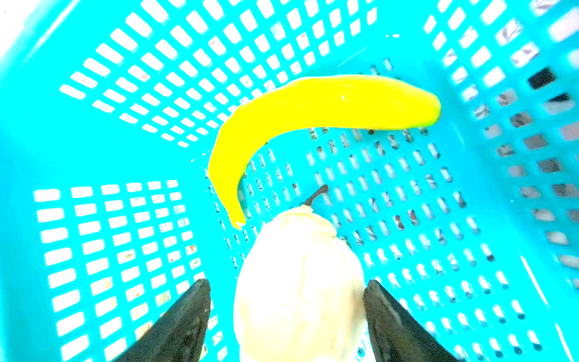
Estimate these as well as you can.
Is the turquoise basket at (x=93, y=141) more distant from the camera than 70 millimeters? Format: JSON {"value": true}
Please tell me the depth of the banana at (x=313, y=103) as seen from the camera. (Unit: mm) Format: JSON {"value_mm": 116}
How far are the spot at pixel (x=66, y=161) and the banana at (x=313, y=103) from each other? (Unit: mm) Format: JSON {"value_mm": 147}
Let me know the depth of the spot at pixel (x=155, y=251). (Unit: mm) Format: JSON {"value_mm": 140}
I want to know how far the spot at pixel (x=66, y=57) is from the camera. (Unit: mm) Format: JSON {"value_mm": 94}
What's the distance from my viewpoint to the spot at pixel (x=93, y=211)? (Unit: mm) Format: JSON {"value_mm": 121}
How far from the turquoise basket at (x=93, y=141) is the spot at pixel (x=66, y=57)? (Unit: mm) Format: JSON {"value_mm": 50}
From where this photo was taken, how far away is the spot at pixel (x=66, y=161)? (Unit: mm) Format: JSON {"value_mm": 117}
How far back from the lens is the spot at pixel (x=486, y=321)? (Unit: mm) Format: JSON {"value_mm": 114}
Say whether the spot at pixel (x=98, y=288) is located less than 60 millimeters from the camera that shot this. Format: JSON {"value": false}
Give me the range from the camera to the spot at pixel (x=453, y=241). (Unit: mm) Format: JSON {"value_mm": 120}
